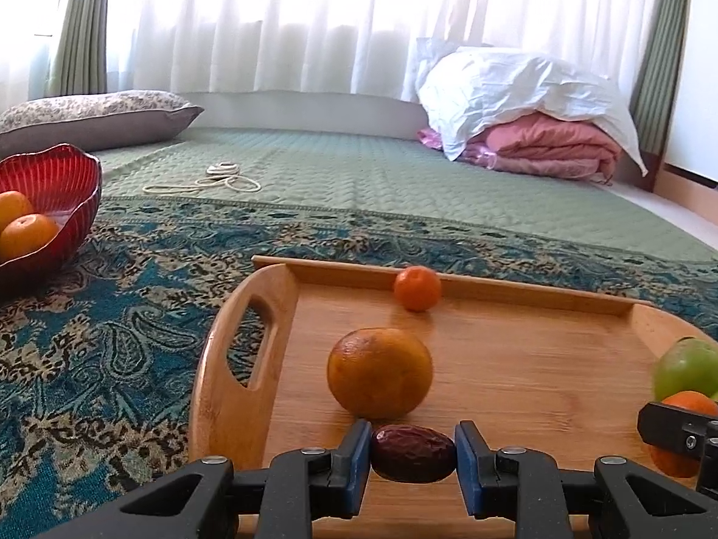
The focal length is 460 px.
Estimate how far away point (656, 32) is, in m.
1.381
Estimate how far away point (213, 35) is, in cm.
125.2
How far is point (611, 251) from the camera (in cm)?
65.4
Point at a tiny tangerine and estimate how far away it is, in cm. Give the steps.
Position in the image: (417, 290)
Endpoints: (393, 288), (441, 288)
Span in pixels = 441 − 393 = 48 px
Physical span ≈ 3.6 cm
Distance = focal length × physical span / span in pixels = 460 × 3.6 / 48 = 34.5 cm
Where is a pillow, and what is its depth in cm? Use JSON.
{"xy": [95, 122], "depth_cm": 89.7}
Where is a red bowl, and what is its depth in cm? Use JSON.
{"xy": [58, 179], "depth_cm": 36.8}
